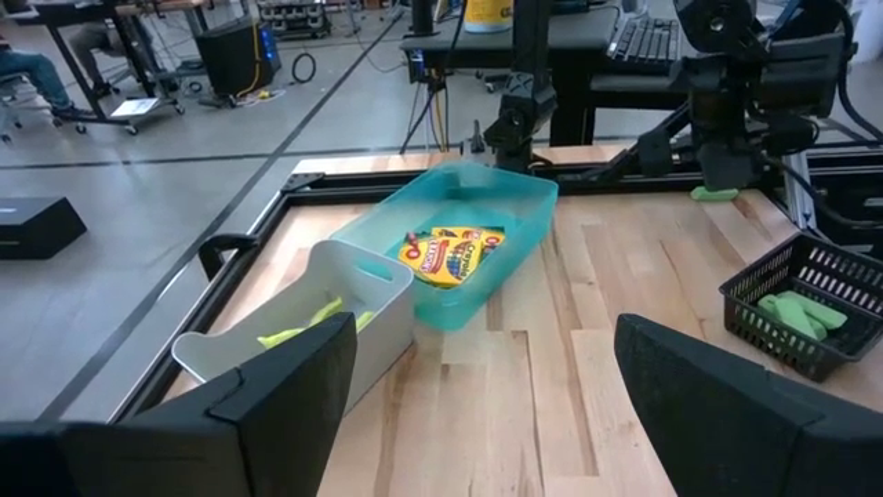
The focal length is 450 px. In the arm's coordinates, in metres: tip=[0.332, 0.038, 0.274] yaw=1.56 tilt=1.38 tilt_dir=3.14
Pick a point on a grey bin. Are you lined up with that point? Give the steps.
Grey bin: pixel (351, 274)
Where the gripper would land, going straight down: below the picture
Error right in the picture ~ -0.134 m
Error up in the picture ~ 0.336 m
Picture right, in the arm's axes = (cos(yaw), sin(yaw)) = (cos(1.56), sin(1.56)) = (0.011, 1.000)
Picture up, in the arm's axes = (-sin(yaw), cos(yaw)) = (-1.000, 0.011)
Move = error right * picture right + error up * picture up = -0.134 * (0.011, 1.000) + 0.336 * (-1.000, 0.011) = (-0.337, -0.130) m
Goal = tip + move = (0.332, 0.038) + (-0.337, -0.130) = (-0.005, -0.092) m
Length of the move = sqrt((-0.337)**2 + (-0.130)**2) = 0.361 m
Lined up (within 0.02 m)? 0.361 >= 0.02, so no
